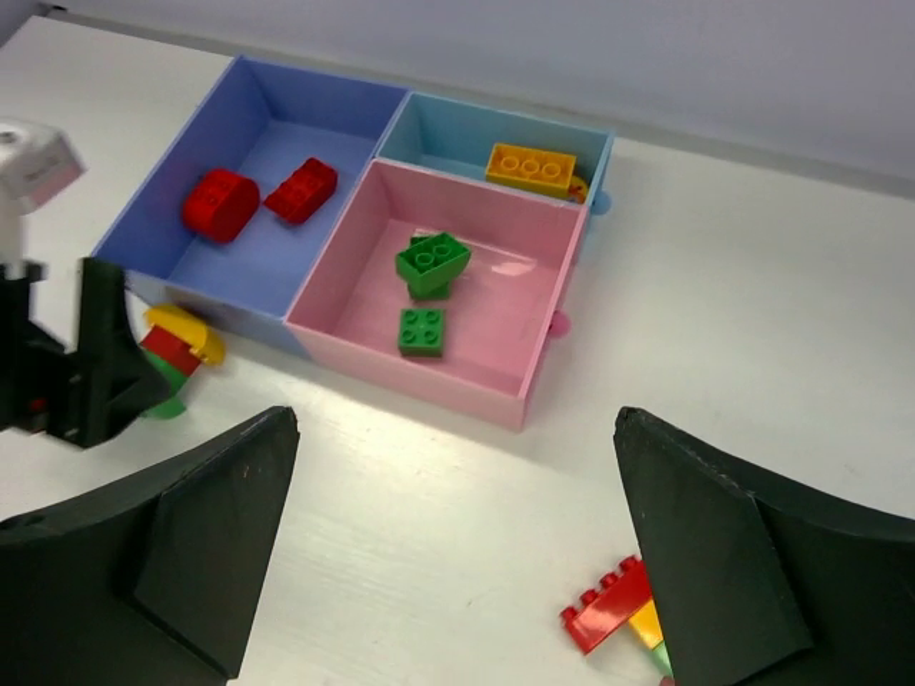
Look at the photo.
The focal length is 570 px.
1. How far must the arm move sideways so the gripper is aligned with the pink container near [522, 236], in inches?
Right by 2.1 inches.
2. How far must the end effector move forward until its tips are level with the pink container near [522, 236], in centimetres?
26.6 centimetres.
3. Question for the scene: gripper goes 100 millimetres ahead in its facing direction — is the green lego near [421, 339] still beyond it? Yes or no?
Yes.
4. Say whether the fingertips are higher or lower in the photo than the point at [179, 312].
Lower.
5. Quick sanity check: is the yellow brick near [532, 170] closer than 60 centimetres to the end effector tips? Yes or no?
Yes.
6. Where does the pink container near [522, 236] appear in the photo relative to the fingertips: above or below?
Above.
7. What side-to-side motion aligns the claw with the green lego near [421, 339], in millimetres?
Left by 24 millimetres.
